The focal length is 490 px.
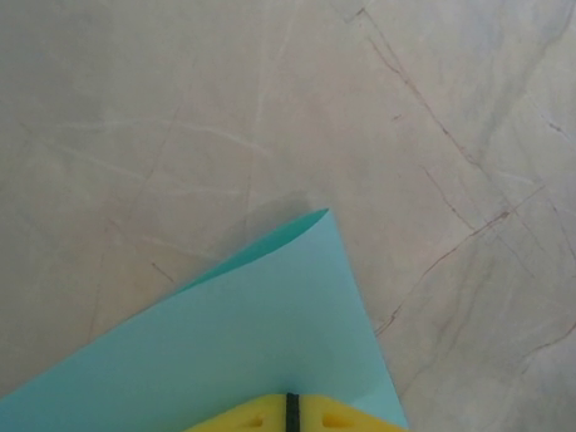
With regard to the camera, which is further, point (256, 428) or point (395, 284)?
point (395, 284)

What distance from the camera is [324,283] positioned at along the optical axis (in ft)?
0.291

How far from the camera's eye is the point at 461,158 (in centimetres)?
10.0

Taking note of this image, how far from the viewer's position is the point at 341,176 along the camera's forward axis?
0.086 metres

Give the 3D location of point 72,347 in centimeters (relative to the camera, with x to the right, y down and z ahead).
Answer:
(-3.1, 1.9, 7.0)

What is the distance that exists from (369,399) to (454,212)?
0.141 feet

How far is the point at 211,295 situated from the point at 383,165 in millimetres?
39

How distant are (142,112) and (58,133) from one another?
11 millimetres

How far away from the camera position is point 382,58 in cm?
8.5

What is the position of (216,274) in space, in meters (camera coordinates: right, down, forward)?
(-0.011, 0.009, 0.079)

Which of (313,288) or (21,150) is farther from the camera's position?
(313,288)

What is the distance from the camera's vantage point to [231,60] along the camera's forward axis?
7.2 centimetres

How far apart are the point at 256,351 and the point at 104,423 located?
0.026m

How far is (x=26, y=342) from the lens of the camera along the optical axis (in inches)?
2.63

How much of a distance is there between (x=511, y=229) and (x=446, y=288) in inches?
0.88

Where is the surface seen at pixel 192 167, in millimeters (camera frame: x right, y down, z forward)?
(-14, -7, 73)

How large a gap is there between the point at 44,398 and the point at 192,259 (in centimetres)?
2.9

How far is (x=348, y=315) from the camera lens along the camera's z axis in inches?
3.67

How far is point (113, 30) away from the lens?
0.063 metres

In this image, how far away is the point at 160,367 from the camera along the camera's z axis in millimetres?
77

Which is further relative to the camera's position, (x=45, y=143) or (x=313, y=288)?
(x=313, y=288)
